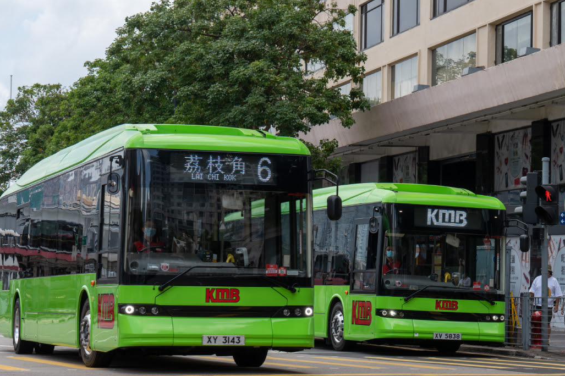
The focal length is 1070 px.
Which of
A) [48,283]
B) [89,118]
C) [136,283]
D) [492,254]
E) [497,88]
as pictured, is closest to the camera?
[136,283]

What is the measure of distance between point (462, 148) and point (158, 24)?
10274 mm

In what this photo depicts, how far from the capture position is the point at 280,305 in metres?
12.9

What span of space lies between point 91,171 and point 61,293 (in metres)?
1.98

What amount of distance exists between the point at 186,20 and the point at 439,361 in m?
18.5

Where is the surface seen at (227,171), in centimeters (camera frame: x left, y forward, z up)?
(67, 1294, 20)

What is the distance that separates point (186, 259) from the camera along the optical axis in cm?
1257

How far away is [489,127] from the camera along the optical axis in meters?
31.6

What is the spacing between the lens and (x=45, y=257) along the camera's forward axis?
53.3 feet

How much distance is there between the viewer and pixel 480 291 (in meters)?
18.6

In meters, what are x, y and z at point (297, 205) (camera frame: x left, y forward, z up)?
(-0.19, 13.15, -0.22)

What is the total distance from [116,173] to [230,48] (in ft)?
59.3

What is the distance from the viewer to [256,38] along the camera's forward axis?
31066 mm

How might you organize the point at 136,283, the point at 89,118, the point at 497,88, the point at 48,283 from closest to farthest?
the point at 136,283
the point at 48,283
the point at 497,88
the point at 89,118

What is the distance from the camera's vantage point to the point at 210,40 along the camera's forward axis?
3240 cm

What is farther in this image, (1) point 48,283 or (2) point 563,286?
(2) point 563,286

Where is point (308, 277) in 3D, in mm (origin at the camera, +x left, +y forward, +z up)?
(-318, 13081, -1098)

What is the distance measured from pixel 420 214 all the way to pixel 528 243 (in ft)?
6.76

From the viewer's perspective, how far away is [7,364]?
1449 centimetres

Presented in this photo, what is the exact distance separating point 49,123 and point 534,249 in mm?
37453

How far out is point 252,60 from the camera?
103 ft

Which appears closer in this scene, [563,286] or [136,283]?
[136,283]

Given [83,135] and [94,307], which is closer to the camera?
[94,307]
